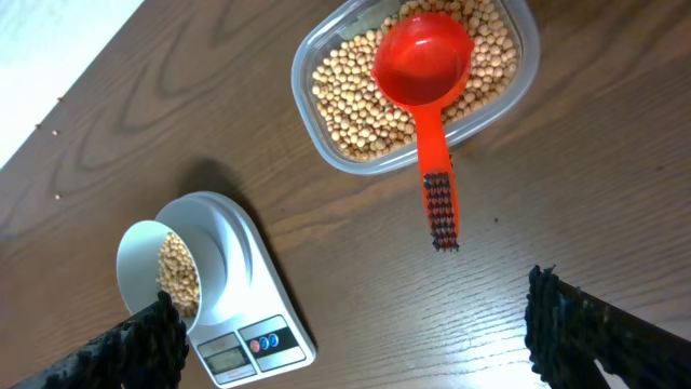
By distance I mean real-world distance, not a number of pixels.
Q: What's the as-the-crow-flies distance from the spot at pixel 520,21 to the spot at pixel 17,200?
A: 76.7 cm
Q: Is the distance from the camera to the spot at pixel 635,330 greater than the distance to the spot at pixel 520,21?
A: no
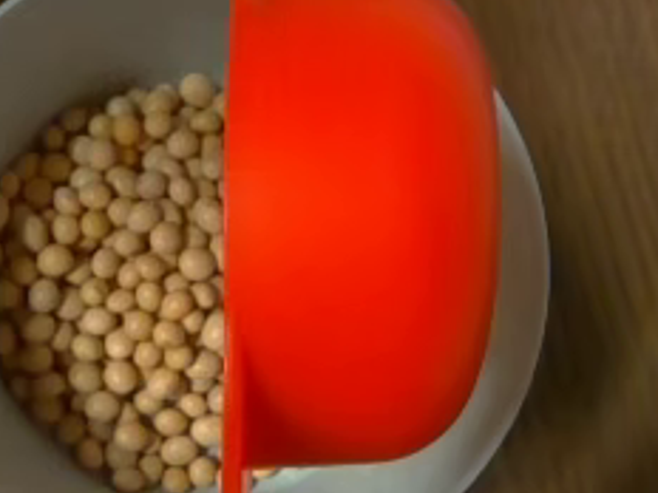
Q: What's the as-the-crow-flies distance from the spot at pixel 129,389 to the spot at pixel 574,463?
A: 13.6 cm
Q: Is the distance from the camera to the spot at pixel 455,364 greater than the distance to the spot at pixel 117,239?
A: no
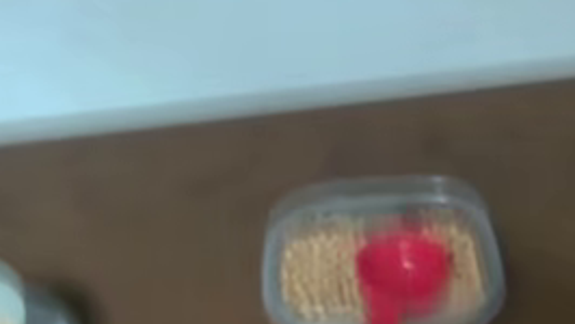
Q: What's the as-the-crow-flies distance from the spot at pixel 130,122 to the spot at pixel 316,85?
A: 19.8 cm
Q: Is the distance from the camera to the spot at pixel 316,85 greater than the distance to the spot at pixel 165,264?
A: yes
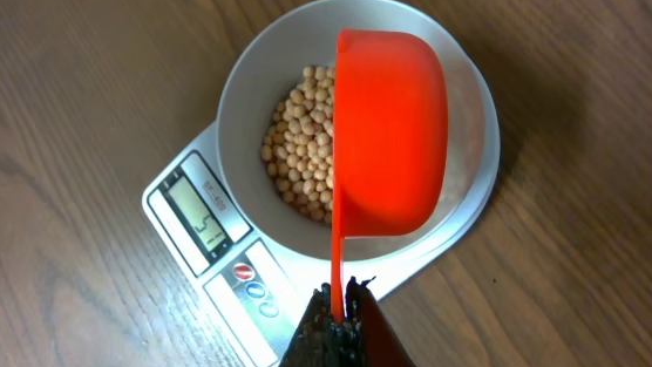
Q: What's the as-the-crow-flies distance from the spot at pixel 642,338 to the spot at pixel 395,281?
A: 14.0 cm
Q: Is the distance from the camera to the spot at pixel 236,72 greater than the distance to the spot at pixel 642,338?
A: no
